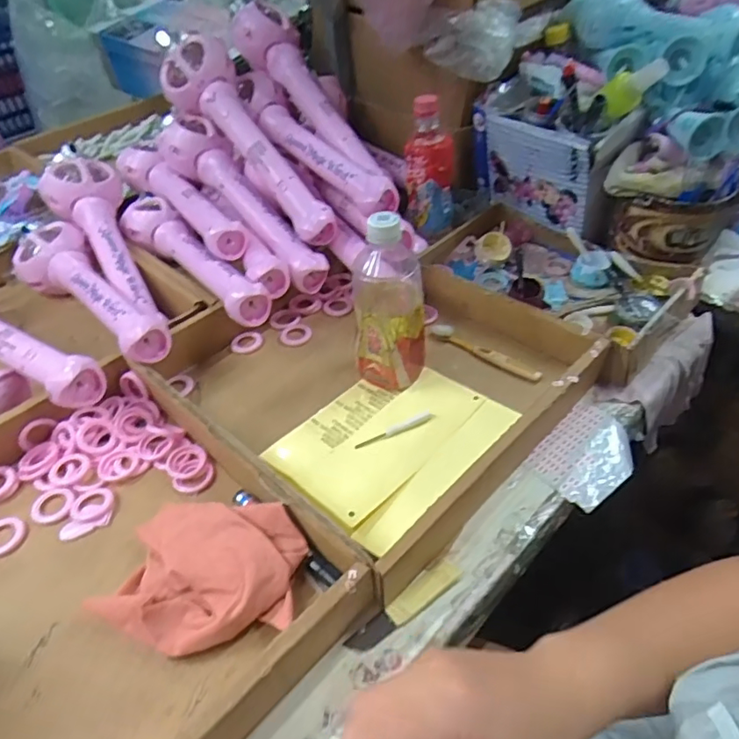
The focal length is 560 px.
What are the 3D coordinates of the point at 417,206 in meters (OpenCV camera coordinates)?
(0.063, -0.214, 0.735)

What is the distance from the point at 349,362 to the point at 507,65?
0.436 metres

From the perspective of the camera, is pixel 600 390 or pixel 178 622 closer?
pixel 178 622

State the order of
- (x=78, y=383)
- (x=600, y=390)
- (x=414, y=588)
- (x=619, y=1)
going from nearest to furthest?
1. (x=414, y=588)
2. (x=78, y=383)
3. (x=600, y=390)
4. (x=619, y=1)

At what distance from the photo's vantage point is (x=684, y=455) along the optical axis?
3.006ft

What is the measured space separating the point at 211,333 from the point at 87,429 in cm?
17.1

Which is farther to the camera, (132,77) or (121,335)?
(132,77)

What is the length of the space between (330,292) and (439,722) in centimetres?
55.9

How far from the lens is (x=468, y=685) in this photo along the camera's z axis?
0.839ft

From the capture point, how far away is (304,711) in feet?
1.270

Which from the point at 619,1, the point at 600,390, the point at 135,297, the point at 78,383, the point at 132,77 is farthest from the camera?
the point at 132,77

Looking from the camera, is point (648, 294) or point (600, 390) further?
point (648, 294)

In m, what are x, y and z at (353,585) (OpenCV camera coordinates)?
(-0.011, 0.152, 0.393)

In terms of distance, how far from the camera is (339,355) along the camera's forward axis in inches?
25.67

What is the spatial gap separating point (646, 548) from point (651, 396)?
48.3cm

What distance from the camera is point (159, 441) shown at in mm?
559

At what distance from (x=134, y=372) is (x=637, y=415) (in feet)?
1.697

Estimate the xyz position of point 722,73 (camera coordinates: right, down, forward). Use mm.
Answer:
(432, -362, 685)

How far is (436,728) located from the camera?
24.1 centimetres

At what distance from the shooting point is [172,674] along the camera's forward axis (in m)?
0.400

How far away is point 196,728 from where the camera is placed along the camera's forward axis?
0.335 metres

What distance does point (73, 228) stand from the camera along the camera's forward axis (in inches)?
29.27

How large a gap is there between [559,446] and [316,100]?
55.9 cm
